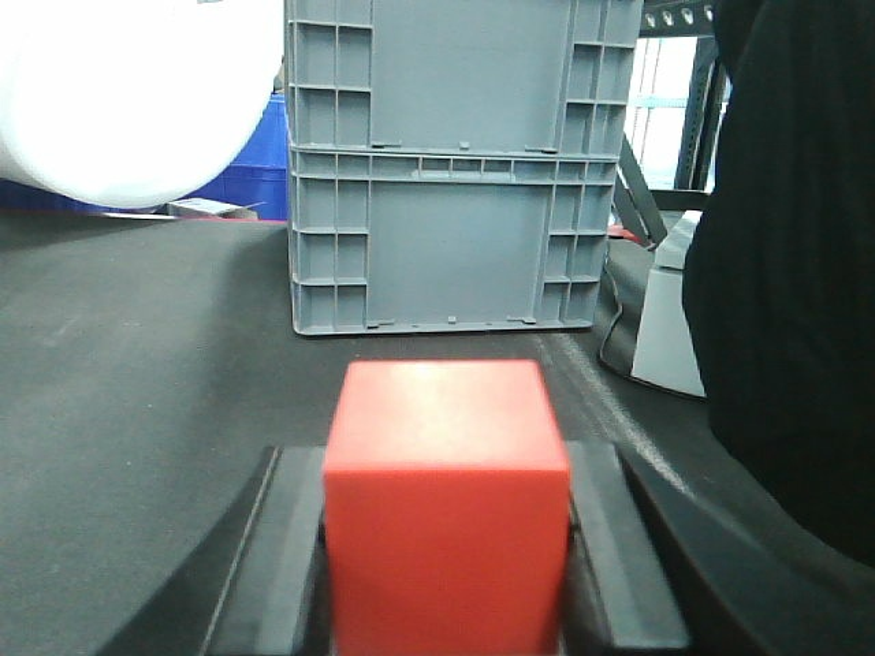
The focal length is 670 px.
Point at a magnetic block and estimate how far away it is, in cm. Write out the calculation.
Location: (447, 461)
Edges: (326, 508), (568, 508)
Size in pixels = 568 - 326 = 242 px
Real size ~ 3.1 cm
Depth = focal length * real size / size in pixels = 670 * 3.1 / 242 = 8.6 cm
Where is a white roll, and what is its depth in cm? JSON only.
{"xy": [131, 99], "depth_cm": 123.3}
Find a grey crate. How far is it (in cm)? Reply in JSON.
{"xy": [414, 75], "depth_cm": 80.0}
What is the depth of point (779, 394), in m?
0.45
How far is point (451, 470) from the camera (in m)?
0.08
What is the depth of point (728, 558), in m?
0.08
